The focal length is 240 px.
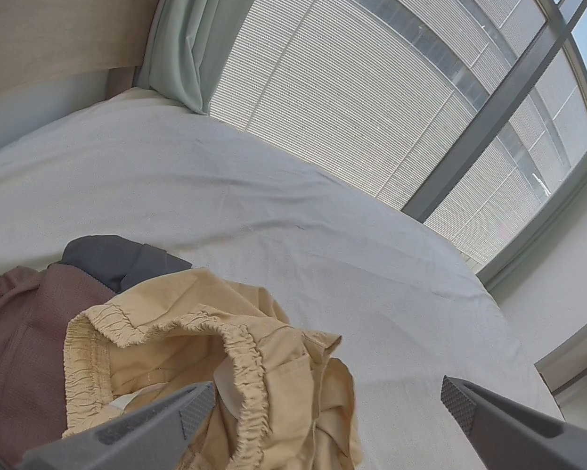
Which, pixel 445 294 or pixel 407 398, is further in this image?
pixel 445 294

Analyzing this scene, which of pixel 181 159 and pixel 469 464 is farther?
pixel 181 159

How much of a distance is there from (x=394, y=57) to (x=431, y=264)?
38.52 inches

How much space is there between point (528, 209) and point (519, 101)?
0.938 m

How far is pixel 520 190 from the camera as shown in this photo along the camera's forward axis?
131.1 centimetres

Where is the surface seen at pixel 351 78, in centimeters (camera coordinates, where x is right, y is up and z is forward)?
(25.3, 74.4, 103.7)

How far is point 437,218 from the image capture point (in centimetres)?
141.3

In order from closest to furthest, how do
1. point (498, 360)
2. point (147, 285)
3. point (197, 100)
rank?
point (147, 285) < point (498, 360) < point (197, 100)

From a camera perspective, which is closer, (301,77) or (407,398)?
(407,398)

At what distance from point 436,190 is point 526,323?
4.370ft

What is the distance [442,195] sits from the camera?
1.285m

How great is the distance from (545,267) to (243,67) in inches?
94.38

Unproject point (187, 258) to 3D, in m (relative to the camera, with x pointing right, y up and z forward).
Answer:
(-0.158, -0.032, 0.352)

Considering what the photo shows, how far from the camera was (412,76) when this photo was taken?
102.2 cm

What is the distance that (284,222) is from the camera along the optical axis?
1.866 feet

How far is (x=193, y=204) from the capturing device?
0.455 meters

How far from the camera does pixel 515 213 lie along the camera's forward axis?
4.670 ft

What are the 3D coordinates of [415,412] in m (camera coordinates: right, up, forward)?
(0.195, -0.290, 0.304)

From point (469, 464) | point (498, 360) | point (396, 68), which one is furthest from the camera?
point (396, 68)

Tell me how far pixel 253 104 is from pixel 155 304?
3.728ft

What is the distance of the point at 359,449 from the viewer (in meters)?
0.183

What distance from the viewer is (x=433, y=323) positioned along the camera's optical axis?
1.781 feet

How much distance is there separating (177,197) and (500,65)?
1733 millimetres
